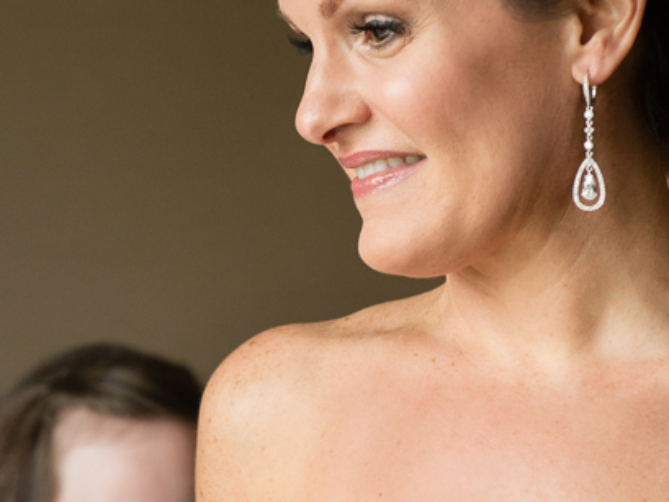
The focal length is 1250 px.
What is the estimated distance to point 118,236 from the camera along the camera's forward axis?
3180 mm

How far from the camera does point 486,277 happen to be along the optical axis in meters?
1.34

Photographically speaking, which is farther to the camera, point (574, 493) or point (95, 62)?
point (95, 62)

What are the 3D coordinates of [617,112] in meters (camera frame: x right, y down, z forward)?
(0.30, -0.15, 1.33)

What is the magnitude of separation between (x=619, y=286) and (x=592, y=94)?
21cm

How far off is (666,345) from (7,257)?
212 centimetres

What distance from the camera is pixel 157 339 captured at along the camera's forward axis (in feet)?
10.5

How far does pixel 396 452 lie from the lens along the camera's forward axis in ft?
4.45

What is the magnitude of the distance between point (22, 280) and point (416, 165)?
81.9 inches

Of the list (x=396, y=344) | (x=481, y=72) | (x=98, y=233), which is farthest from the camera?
(x=98, y=233)

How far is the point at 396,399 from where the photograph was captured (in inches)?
55.0

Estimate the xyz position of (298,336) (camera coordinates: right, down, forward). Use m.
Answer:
(-0.04, 0.10, 1.50)

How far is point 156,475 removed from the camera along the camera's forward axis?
2.30 meters

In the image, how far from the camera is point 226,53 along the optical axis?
3274 mm

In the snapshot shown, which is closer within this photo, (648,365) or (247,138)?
(648,365)

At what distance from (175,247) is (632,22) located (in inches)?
82.2

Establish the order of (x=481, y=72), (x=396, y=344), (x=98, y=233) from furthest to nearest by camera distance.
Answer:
(x=98, y=233)
(x=396, y=344)
(x=481, y=72)

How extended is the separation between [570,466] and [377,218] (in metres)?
0.32

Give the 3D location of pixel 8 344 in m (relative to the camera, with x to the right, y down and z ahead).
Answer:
(-0.80, 0.23, 3.08)

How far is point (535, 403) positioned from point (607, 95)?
331mm

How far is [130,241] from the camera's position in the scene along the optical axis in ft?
10.5

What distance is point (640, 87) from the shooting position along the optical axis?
53.7 inches

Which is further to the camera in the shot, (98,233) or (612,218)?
(98,233)
